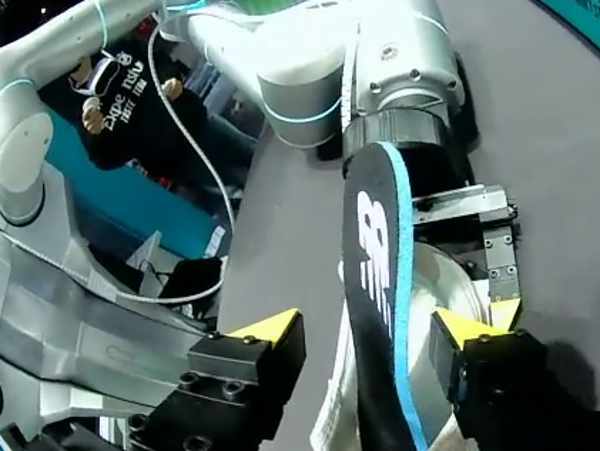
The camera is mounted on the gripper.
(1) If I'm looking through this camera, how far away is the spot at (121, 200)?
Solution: Approx. 211.1 centimeters.
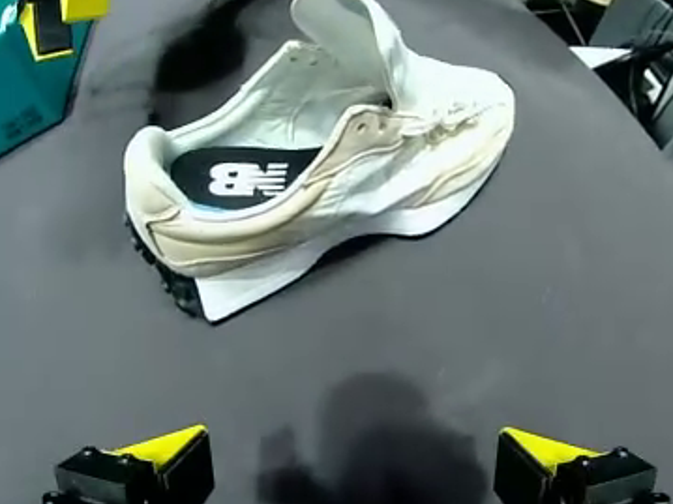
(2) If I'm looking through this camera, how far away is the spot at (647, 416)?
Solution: Approx. 20.7 centimeters.
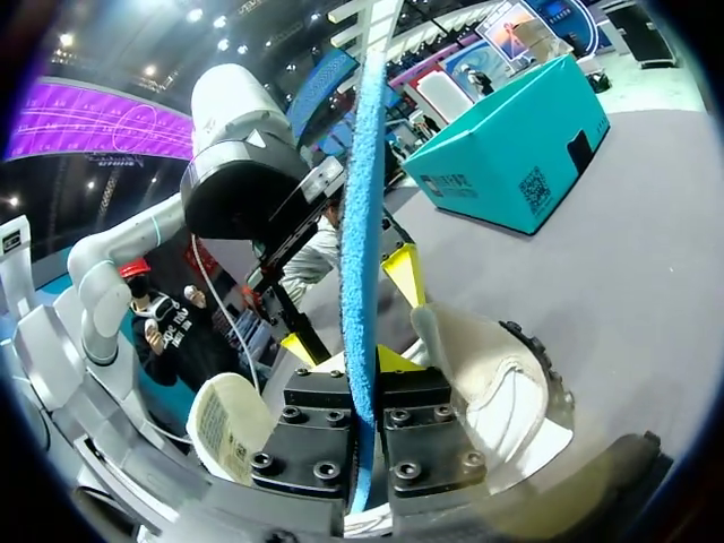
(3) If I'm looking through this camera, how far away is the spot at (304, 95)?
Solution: Approx. 607.6 centimeters.
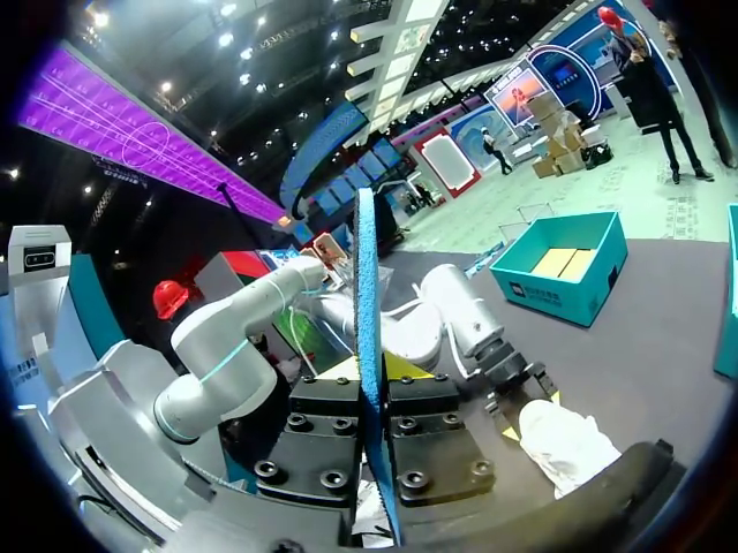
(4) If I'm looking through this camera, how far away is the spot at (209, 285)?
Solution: Approx. 461.1 centimeters.
